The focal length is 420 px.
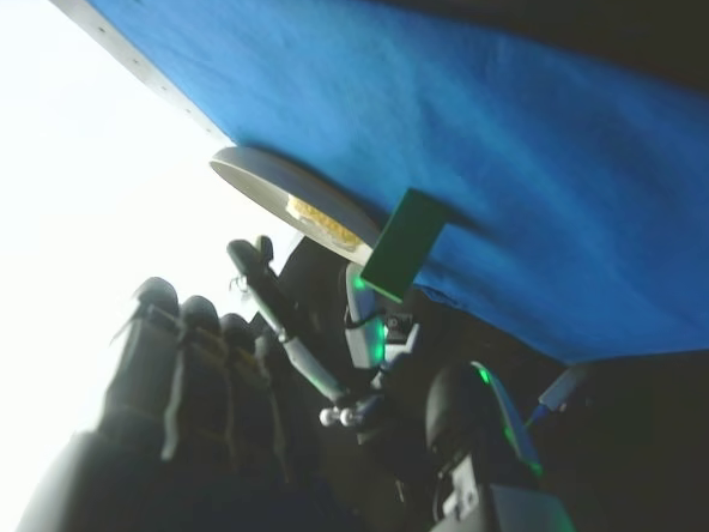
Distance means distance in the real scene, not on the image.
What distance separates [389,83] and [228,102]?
0.423 ft

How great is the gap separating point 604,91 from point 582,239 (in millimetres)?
76

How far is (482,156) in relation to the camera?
0.447 feet

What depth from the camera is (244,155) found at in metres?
0.26

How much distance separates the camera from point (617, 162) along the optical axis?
10.3 cm

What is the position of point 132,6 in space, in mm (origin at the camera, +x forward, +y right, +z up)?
(171, -89, 104)

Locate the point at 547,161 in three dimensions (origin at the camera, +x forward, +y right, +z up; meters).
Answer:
(0.119, 0.054, 0.030)

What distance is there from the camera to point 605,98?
0.09 m

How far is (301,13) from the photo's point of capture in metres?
0.12

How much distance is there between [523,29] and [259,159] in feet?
0.65

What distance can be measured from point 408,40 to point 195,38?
0.11 m

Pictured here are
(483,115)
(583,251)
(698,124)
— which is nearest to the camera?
(698,124)

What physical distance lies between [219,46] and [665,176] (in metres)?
0.15

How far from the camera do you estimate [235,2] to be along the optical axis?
12.8 cm

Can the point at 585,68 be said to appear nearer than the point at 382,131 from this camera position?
Yes

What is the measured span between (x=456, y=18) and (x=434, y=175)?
0.08 m

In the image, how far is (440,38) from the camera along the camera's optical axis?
0.10 metres

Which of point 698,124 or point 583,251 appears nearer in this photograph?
point 698,124

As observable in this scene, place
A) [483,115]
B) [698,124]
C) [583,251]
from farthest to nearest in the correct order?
[583,251]
[483,115]
[698,124]

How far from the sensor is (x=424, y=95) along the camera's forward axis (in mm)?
122

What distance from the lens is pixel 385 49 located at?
4.38 inches

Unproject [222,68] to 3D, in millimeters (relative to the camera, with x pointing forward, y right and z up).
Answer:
(183, -57, 84)

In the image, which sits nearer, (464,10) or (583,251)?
(464,10)
